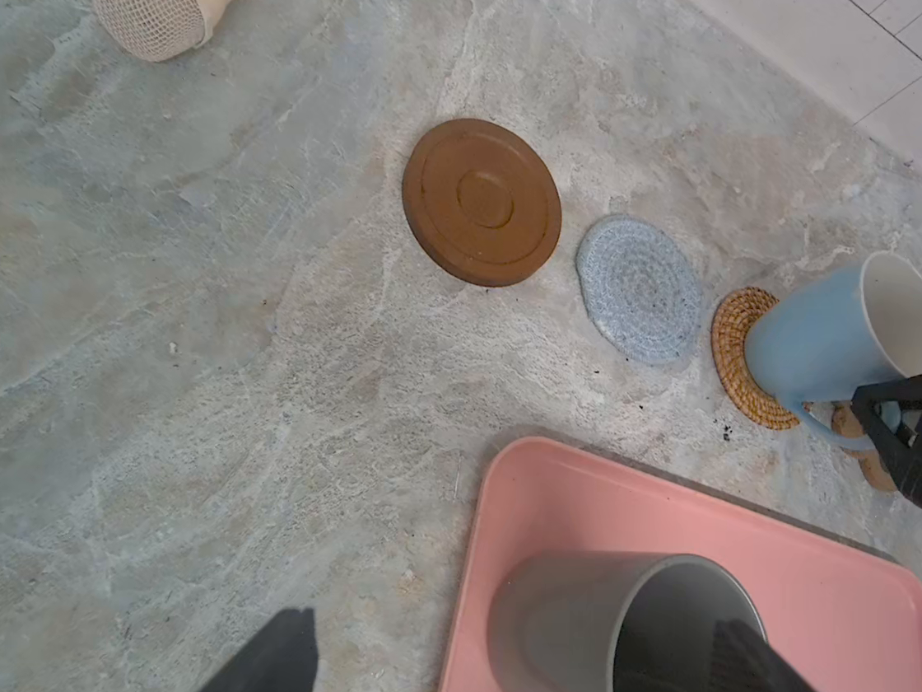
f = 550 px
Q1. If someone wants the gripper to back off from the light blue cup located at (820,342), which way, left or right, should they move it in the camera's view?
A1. Left.

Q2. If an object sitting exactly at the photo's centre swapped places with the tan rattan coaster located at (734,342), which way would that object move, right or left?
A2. Right.

